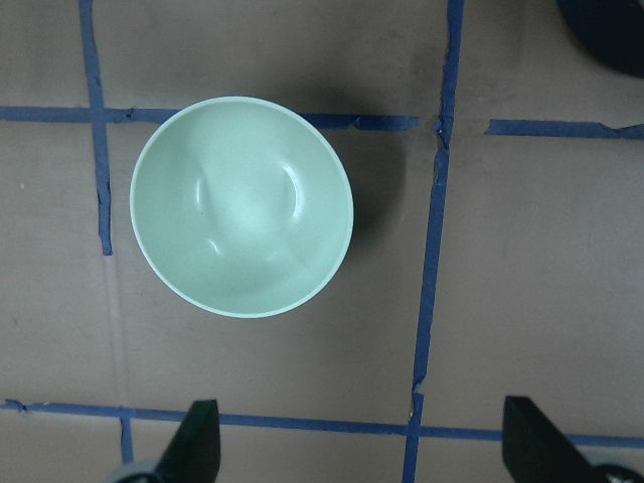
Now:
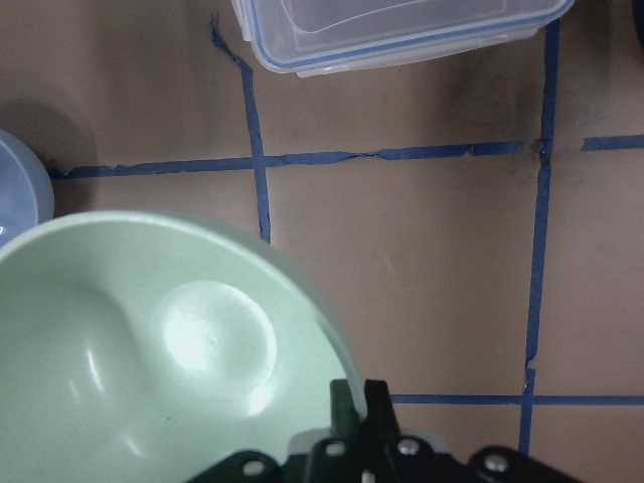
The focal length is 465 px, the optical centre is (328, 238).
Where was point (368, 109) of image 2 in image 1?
[234, 59]
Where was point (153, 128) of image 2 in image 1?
out of view
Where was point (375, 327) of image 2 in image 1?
[238, 333]
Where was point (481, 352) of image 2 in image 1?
[362, 371]
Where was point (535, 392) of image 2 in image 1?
[423, 422]
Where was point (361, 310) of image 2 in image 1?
hidden
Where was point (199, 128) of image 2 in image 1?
[24, 64]
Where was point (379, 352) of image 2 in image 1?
[242, 364]
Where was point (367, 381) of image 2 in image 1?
on the gripper
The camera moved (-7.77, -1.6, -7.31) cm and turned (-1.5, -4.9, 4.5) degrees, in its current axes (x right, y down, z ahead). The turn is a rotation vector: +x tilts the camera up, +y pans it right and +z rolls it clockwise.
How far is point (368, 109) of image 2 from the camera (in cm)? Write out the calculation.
Same point in image 1: (234, 59)
Lens distortion: small
With the camera's turn undone = (234, 59) rotated by (1.5, 4.9, -4.5) degrees = (260, 54)
Parallax in x = 260 - 368 = -108 px
Pixels from centre = 260 - 328 = -68 px
Depth = (focal length * move right - pixels from centre * move ahead) / parallax = (465 * (-7.77) - (-68) * (-7.31)) / (-108) = (-3613.05 - 497.08) / (-108) = -4110.13 / (-108) = 38.1 cm
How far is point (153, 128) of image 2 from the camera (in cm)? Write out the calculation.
Same point in image 1: out of view, so can't triangulate
Depth by eye ≈ 40.7 cm
